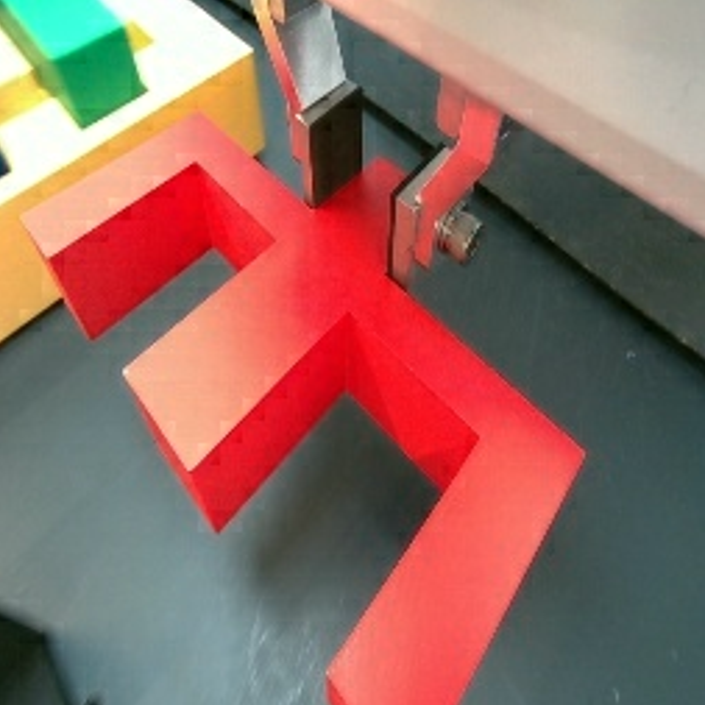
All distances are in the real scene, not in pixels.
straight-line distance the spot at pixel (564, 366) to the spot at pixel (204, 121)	0.186 m
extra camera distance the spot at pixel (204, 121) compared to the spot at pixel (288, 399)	0.045 m
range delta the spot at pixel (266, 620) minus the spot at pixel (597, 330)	-0.063 m
